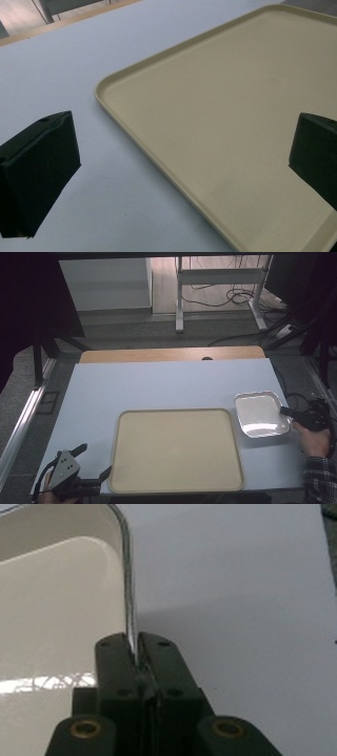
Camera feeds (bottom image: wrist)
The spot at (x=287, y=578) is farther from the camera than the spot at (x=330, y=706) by 2.8cm.
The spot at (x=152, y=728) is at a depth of 8.0cm.
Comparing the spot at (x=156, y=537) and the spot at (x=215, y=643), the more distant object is the spot at (x=156, y=537).
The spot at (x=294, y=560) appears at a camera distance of 17.1cm.
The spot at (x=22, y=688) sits 16.4cm from the camera.
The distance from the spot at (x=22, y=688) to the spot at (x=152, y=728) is 10.4cm.
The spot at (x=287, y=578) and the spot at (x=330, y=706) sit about 5.4cm from each other.
